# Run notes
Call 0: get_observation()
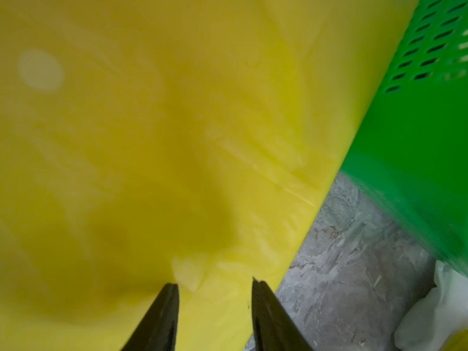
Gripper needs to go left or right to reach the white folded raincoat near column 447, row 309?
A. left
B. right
B.
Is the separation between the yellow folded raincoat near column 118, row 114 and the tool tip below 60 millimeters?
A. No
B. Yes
A.
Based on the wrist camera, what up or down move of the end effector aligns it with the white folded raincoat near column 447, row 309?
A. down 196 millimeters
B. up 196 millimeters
A.
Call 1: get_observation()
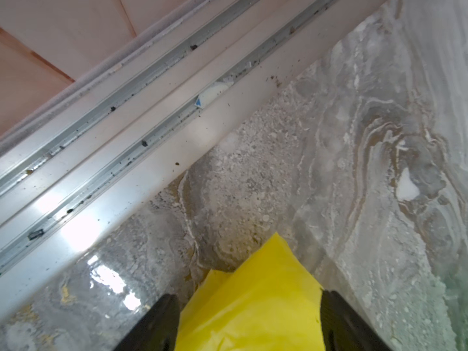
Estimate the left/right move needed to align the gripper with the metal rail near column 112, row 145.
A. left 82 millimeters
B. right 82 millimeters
A.
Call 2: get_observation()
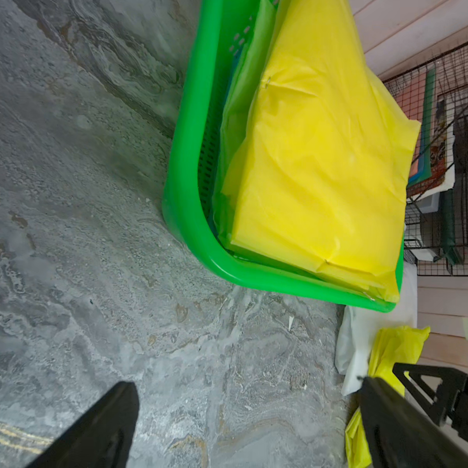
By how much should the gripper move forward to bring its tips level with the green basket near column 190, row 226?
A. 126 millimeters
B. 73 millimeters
B.
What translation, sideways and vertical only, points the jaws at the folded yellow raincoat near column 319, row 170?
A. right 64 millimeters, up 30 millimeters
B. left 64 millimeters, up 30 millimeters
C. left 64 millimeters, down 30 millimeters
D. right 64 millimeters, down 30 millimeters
A.
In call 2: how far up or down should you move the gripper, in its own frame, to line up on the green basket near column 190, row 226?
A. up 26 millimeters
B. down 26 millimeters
A.
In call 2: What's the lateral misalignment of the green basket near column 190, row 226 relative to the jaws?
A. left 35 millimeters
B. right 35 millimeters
A.
